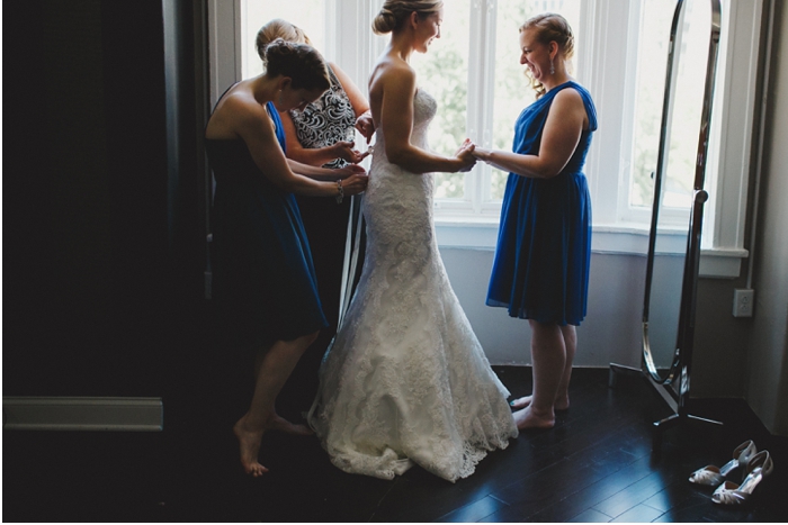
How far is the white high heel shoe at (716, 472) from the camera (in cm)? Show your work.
Edges: (690, 483), (755, 444)
Real size across the view ~ 24.4 cm
Size in pixels = sqrt((755 - 690)**2 + (483 - 444)**2) = 76 px
Focal length ~ 820 px
Distance from the camera = focal length * real size / size in pixels = 820 * 24.4 / 76 = 263.3 cm
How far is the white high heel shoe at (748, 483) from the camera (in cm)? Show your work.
Edges: (713, 503), (770, 454)
Real size across the view ~ 23.2 cm
Size in pixels = sqrt((770 - 713)**2 + (503 - 454)**2) = 75 px
Distance from the camera = focal length * real size / size in pixels = 820 * 23.2 / 75 = 253.7 cm
